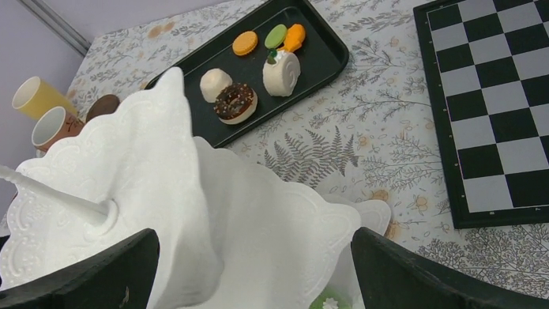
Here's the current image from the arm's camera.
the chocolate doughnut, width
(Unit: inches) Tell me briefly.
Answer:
It measures about 2.7 in.
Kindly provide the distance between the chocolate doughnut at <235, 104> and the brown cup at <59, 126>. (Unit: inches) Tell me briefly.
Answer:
It comes to 12.7 in.
